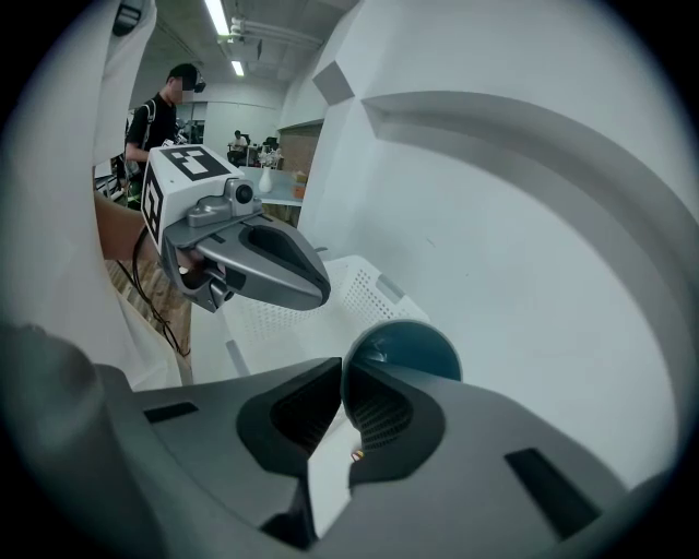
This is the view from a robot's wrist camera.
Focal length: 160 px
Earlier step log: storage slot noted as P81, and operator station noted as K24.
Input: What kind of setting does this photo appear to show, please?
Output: It shows an indoor workspace with white walls, ceiling lights and people in the background.
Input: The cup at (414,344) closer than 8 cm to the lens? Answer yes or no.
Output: no
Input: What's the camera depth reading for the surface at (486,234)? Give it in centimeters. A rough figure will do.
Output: About 38 cm from the camera.
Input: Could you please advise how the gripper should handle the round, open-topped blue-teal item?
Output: Grip it gently but firmly by its rim or wall, and keep it steady while moving it.
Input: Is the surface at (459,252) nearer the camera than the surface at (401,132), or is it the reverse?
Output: The surface at (459,252).
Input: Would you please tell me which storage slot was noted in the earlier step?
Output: The storage slot noted was P81.
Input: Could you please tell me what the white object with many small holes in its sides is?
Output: A plastic basket
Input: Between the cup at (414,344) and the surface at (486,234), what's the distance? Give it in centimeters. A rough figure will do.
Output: Straight line: 46 cm.
